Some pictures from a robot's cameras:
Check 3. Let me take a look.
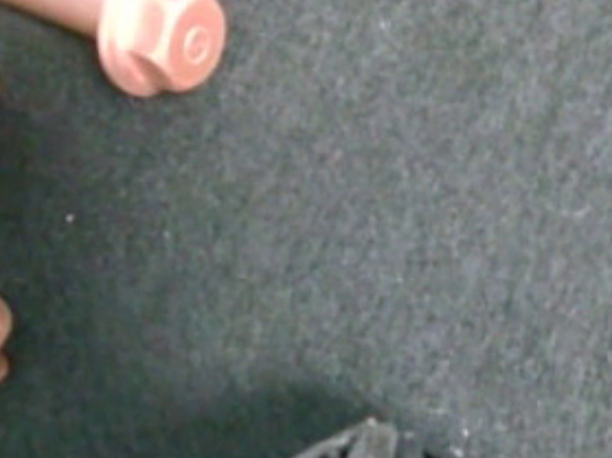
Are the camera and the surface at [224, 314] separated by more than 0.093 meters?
yes
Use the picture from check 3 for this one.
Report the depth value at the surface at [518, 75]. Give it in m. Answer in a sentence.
The camera is 0.145 meters from the surface at [518, 75].
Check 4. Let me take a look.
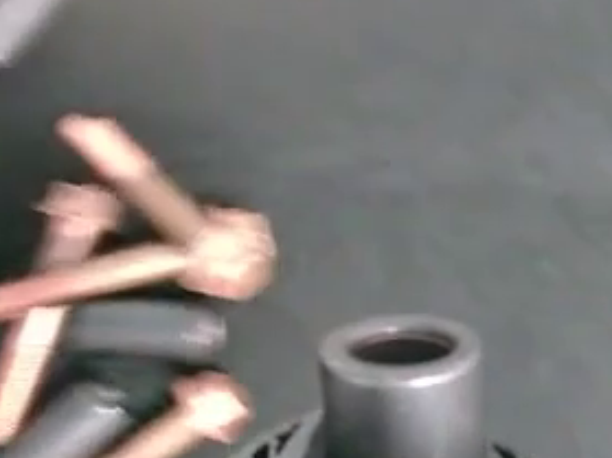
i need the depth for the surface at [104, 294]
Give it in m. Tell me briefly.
Estimated at 0.297 meters.
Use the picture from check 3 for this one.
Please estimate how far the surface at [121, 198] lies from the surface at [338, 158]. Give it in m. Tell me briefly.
Around 0.036 meters.
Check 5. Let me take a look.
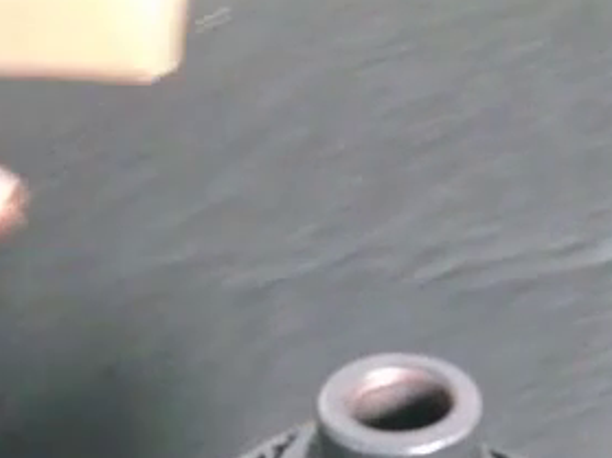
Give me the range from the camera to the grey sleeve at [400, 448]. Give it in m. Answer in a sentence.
The depth is 0.110 meters.
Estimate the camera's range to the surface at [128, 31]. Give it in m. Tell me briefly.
Somewhere near 0.273 meters.
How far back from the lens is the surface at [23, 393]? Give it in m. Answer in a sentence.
The surface at [23, 393] sits about 0.250 meters away.
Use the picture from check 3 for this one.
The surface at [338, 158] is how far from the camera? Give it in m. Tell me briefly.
0.153 meters.
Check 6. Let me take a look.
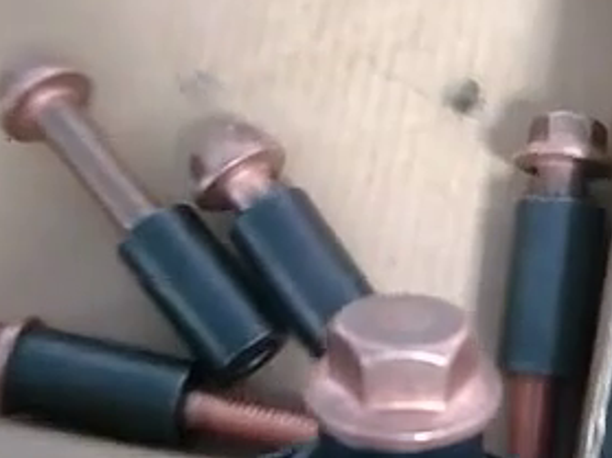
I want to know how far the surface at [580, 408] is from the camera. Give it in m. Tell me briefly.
0.192 meters or so.
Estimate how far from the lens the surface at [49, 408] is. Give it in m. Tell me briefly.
Roughly 0.207 meters from the viewpoint.
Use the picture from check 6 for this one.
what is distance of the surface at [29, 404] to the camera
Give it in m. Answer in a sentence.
It's about 0.208 meters away.
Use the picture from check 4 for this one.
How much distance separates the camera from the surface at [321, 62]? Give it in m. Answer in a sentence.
That's 0.308 meters.
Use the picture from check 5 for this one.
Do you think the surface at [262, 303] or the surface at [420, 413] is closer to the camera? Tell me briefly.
The surface at [420, 413].
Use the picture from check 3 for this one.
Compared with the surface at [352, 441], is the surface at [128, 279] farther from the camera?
yes
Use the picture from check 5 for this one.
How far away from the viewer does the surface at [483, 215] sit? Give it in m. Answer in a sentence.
It's about 0.262 meters away.
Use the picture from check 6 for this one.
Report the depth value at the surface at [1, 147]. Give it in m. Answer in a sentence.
It's about 0.238 meters away.
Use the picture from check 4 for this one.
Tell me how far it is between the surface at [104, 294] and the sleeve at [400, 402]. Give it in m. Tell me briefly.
Roughly 0.194 meters in a straight line.
